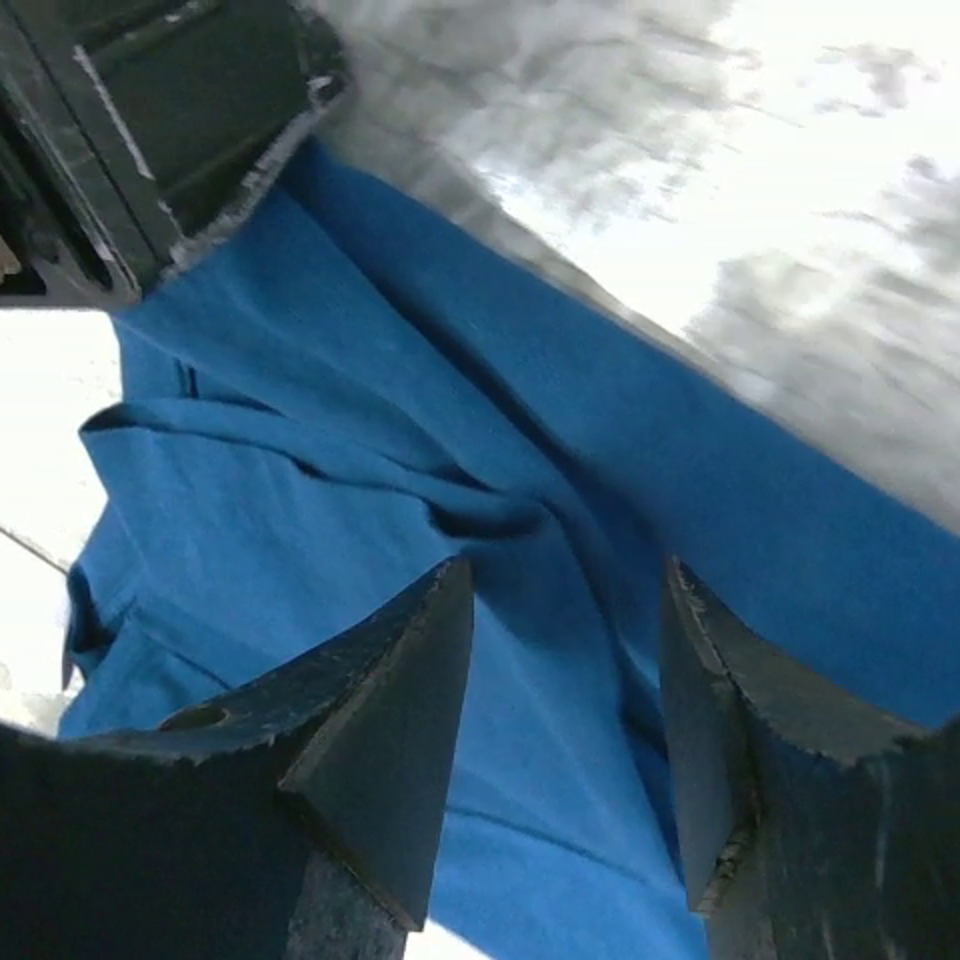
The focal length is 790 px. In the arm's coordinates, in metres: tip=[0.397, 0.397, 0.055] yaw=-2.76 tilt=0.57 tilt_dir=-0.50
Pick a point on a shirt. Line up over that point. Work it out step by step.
Shirt: pixel (337, 361)
Going straight down, the gripper lands at: (597, 530)
Offset right in the image ≈ -0.053 m
Offset up in the image ≈ 0.033 m
Image right, in the arm's axes = (cos(yaw), sin(yaw)) = (cos(-2.76), sin(-2.76)) = (-0.928, -0.372)
Image up, in the arm's axes = (-sin(yaw), cos(yaw)) = (0.372, -0.928)
Move = offset right * image right + offset up * image up = -0.053 * (-0.928, -0.372) + 0.033 * (0.372, -0.928) = (0.061, -0.011) m
New position = tip + move = (0.397, 0.397) + (0.061, -0.011) = (0.458, 0.386) m
Distance to move = sqrt(0.061^2 + (-0.011)^2) = 0.062 m
Lined up already (within 0.02 m)? 0.062 >= 0.02, so no
